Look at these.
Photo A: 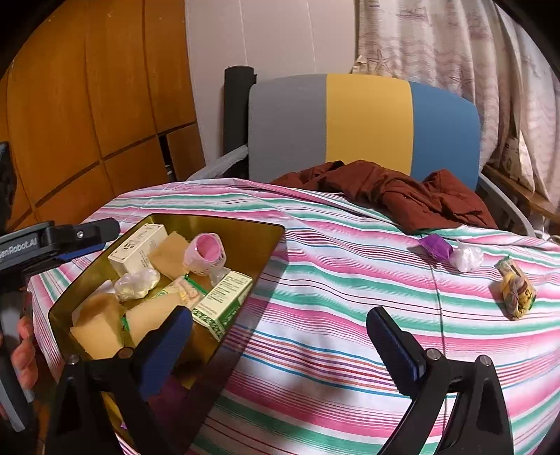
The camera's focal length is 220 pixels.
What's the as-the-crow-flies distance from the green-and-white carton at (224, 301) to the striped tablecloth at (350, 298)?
~137 mm
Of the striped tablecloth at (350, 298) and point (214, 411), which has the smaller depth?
Point (214, 411) is closer to the camera.
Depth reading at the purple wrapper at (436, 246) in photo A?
That's 244 mm.
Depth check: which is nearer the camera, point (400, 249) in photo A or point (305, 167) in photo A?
Point (400, 249) in photo A is the nearer one.
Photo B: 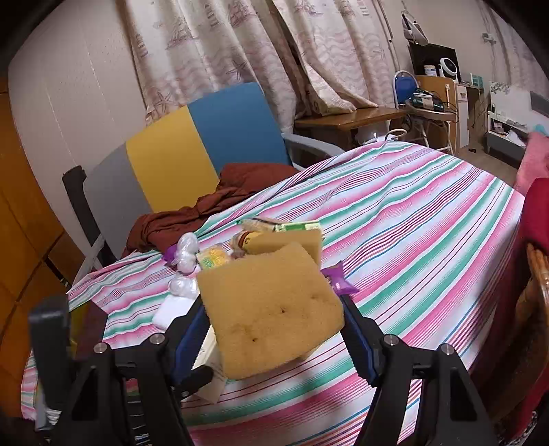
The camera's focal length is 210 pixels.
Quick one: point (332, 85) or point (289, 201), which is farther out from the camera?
Point (332, 85) is farther.
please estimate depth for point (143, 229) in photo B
451 mm.
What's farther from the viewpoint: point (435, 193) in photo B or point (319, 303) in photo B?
Point (435, 193) in photo B, by depth.
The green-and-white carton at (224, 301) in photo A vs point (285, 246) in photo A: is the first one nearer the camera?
Yes
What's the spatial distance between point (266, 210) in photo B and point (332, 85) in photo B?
I'd say 1024 mm.
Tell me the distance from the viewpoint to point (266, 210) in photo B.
Looks like 450 mm.
